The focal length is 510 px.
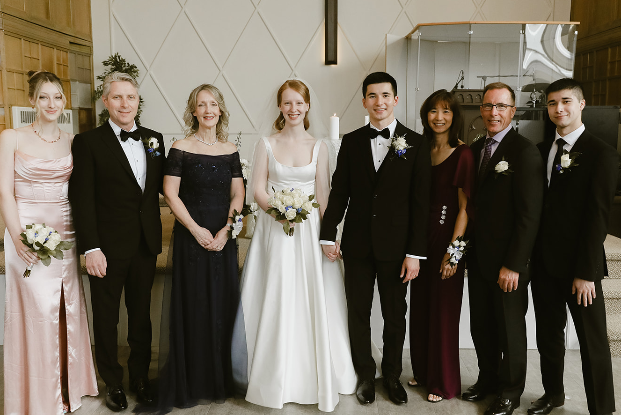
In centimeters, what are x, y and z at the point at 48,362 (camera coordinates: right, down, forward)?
(-133, 79, 263)

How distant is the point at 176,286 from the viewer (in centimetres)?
281

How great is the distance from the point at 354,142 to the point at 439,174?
49 centimetres

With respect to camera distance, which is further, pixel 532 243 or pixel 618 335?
pixel 618 335

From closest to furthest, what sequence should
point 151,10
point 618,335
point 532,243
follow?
point 532,243 < point 618,335 < point 151,10

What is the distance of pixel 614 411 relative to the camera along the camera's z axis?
8.46 ft

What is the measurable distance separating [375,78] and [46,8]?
6.24 m

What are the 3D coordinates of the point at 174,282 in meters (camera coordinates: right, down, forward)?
(-0.74, 0.41, 2.82)

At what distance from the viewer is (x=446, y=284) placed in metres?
2.85

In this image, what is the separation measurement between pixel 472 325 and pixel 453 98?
1.25 metres

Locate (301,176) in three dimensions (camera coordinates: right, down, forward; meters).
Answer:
(-0.05, -0.17, 2.84)

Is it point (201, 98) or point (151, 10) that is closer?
point (201, 98)

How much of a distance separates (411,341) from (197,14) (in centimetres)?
661

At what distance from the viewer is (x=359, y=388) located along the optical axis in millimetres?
2916

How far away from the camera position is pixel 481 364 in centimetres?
292

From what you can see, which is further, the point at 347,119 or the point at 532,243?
the point at 347,119

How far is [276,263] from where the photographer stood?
2826mm

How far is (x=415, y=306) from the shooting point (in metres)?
2.98

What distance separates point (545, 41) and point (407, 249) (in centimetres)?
510

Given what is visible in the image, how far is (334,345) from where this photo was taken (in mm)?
2914

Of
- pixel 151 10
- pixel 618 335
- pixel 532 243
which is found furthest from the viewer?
pixel 151 10

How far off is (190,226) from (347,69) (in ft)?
19.3

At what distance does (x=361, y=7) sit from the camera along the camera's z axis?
7.93 meters
